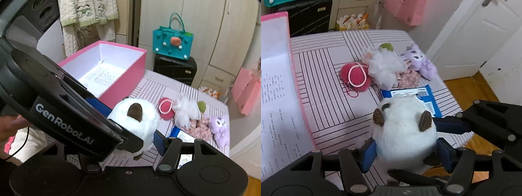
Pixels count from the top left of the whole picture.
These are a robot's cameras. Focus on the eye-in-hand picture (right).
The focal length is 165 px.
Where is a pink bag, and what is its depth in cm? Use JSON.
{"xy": [406, 6], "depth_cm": 84.3}
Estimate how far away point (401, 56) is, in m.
0.389
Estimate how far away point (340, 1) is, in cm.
91.4
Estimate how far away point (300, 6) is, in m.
0.569
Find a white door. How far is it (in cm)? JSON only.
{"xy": [487, 20], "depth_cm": 88.0}
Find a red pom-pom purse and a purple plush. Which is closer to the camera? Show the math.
Red pom-pom purse: at (355, 76), depth ≈ 29.6 cm
Purple plush: at (421, 63), depth ≈ 39.5 cm
Depths: 29.6 < 39.5
Closer to the camera: red pom-pom purse
